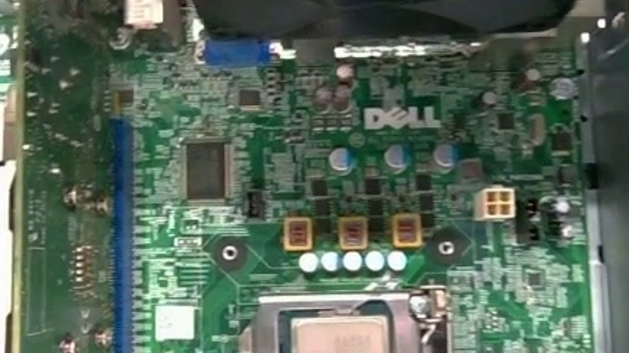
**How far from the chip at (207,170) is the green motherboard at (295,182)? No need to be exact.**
3 centimeters

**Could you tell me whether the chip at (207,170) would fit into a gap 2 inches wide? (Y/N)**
Y

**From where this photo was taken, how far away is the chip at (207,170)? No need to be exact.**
20 centimeters

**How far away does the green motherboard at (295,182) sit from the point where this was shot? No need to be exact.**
20 centimeters

